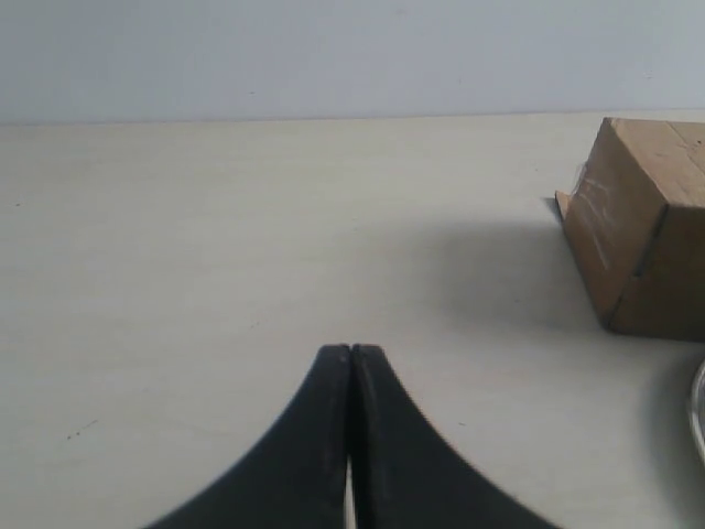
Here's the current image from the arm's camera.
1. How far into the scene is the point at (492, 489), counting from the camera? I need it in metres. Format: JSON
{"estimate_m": 0.068}
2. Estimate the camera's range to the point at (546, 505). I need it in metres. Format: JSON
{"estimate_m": 0.281}
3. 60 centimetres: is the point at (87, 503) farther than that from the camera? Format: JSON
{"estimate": false}
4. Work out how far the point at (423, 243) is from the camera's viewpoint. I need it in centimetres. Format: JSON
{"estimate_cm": 47.0}
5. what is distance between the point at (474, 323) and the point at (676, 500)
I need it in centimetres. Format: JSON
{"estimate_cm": 15.3}
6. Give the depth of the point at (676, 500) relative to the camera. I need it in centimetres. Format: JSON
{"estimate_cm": 28.4}
